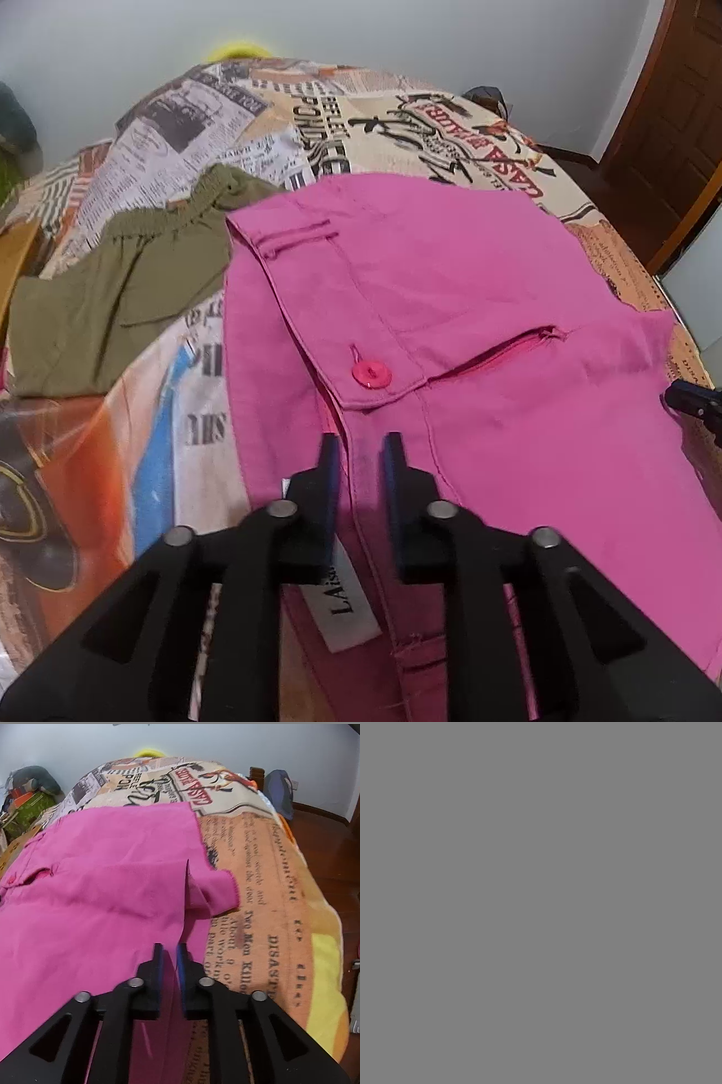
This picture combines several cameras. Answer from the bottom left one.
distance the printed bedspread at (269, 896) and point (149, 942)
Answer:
12.3 cm.
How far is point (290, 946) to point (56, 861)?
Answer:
25.4 cm.
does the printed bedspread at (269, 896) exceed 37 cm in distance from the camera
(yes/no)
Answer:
No.
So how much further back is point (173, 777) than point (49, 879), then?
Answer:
22.2 cm.
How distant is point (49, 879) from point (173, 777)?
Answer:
39.8 cm.
